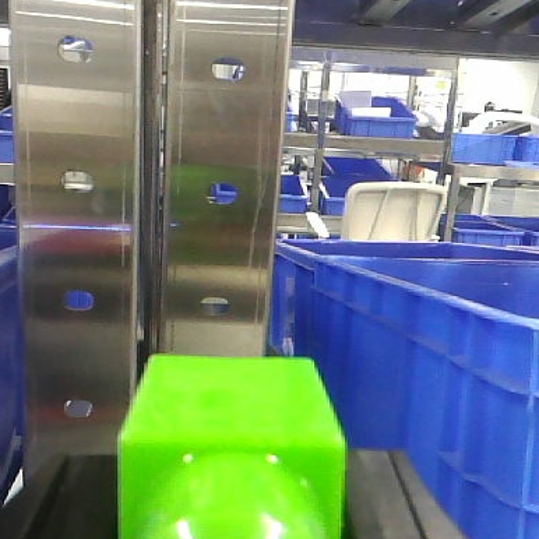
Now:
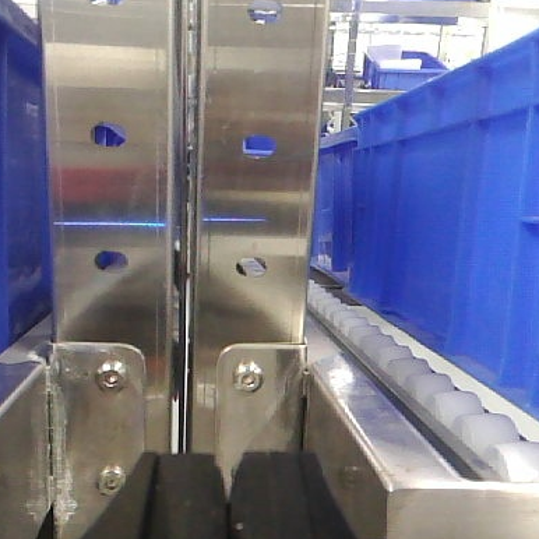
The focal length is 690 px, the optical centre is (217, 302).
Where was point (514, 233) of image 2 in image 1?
[434, 459]
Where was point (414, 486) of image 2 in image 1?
out of view
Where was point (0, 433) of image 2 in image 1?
out of view
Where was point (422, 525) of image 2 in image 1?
out of view
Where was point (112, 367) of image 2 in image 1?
out of view
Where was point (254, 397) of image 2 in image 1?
out of view
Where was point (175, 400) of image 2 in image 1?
out of view
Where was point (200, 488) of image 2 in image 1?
on the gripper
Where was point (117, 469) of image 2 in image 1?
out of view
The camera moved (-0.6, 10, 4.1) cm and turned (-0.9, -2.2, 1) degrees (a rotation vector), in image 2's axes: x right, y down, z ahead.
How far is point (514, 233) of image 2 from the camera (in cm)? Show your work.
Match in image 1: (434, 459)
Lens distortion: small
With the camera's turn undone = (434, 459) rotated by (0.9, 2.2, -1) degrees = (465, 446)
Disparity in y = 446 - 233 = 213 px
Pixels from centre = 446 - 302 = 144 px
Depth = (focal length * move down - pixels from centre * move ahead) / disparity = (690 * 10 - 144 * 4.1) / 213 = (6900 - 590.4) / 213 = 6309.6 / 213 = 29.6 cm
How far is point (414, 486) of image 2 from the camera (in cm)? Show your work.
Match in image 1: out of view, so can't triangulate
Depth by eye ≈ 18.3 cm
